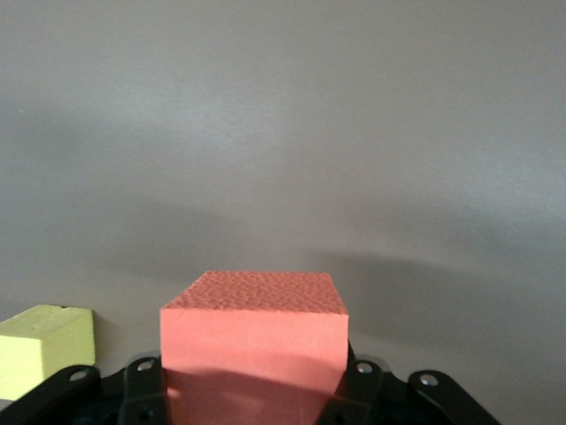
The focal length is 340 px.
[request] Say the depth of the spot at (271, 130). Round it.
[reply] 29 cm
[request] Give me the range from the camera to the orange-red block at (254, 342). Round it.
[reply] 11 cm
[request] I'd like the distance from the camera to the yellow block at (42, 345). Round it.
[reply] 28 cm
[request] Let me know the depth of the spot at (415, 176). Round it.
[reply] 28 cm
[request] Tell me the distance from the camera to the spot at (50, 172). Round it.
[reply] 32 cm
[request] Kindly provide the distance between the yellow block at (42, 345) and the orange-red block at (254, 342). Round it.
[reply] 27 cm
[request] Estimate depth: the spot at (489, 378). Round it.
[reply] 30 cm
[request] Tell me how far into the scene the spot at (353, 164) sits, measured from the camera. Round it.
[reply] 29 cm
